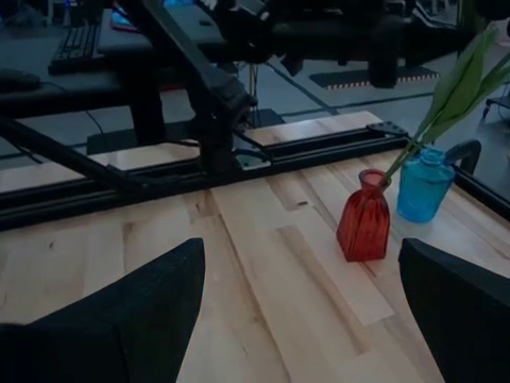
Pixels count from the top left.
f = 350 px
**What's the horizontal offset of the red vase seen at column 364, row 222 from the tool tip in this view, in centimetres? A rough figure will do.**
Something like 10 centimetres to the right.

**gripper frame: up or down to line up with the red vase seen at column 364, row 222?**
It's down.

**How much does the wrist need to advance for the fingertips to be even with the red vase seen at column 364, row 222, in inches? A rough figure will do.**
Around 11 inches forward.

